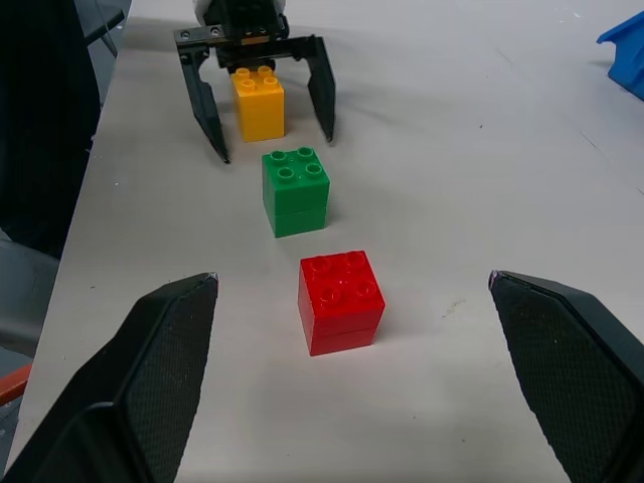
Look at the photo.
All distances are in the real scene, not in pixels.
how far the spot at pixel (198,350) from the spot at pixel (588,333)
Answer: 7.5 centimetres
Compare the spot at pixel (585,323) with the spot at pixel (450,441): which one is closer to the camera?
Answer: the spot at pixel (585,323)
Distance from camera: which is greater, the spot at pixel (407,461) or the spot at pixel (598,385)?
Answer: the spot at pixel (407,461)
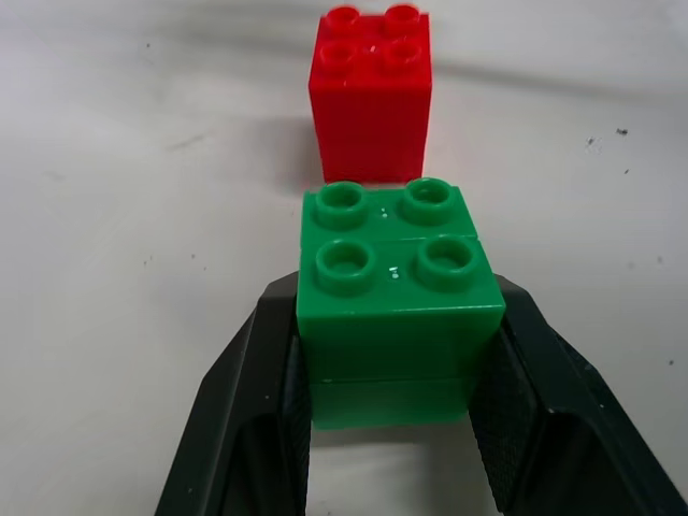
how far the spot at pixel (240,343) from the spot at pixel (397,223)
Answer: 3.6 centimetres
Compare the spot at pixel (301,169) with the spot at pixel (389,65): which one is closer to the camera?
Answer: the spot at pixel (389,65)
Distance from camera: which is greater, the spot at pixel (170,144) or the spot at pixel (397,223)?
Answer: the spot at pixel (170,144)
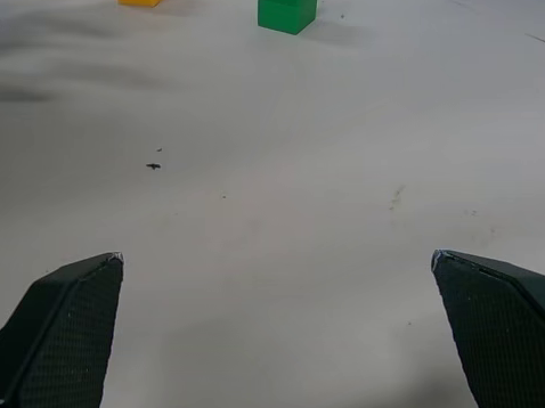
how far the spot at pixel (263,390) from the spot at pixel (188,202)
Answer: 8.3 centimetres
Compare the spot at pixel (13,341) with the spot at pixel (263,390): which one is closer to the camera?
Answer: the spot at pixel (13,341)
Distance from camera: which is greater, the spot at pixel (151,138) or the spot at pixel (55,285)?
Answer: the spot at pixel (151,138)
